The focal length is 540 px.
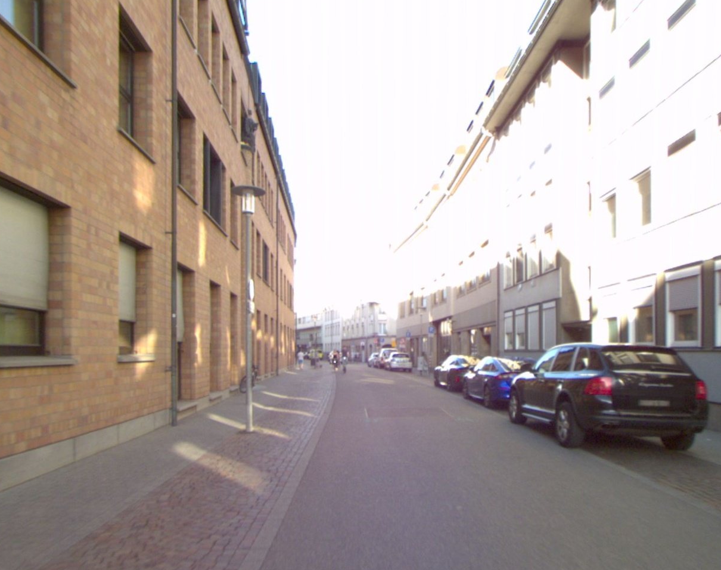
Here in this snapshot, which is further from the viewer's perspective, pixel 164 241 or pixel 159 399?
pixel 164 241

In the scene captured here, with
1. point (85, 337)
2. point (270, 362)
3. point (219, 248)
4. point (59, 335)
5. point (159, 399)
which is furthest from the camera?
point (270, 362)

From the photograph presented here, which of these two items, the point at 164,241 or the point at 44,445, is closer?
the point at 44,445

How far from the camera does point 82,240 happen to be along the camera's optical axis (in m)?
7.88

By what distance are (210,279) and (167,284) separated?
3.62 meters

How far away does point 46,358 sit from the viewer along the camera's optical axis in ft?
23.8

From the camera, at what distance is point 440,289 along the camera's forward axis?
4078 cm

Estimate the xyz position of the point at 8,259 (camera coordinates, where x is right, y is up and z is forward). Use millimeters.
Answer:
(-4242, 283, 6656)

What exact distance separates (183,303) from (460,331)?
23957 millimetres

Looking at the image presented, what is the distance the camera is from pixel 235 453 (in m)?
8.69

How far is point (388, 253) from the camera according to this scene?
7191 centimetres

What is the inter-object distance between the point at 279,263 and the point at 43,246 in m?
26.5

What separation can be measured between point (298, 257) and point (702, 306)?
43.6 m

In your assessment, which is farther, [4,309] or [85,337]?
[85,337]

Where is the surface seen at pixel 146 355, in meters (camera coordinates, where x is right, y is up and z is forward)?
(-4.07, -1.37, 10.23)

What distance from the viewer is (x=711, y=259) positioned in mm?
10276

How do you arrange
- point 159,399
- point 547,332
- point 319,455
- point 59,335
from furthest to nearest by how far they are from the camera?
point 547,332, point 159,399, point 319,455, point 59,335

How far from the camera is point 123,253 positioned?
996 centimetres

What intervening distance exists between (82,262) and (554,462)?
7.41 metres

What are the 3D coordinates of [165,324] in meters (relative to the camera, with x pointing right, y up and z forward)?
(-3.99, -0.84, 11.08)

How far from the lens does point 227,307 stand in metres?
17.1

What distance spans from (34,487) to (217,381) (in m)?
9.69

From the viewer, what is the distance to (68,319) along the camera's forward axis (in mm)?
7381
